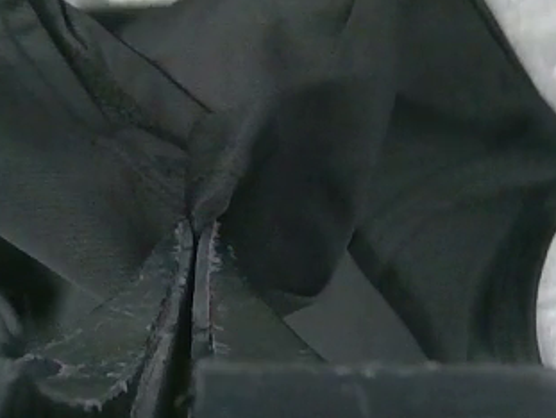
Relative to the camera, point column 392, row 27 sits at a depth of 22 cm.
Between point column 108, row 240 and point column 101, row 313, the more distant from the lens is point column 108, row 240.
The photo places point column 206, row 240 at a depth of 13 cm.
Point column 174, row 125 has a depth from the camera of 22 cm.
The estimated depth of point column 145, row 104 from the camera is 22 cm.
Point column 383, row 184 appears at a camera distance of 23 cm.
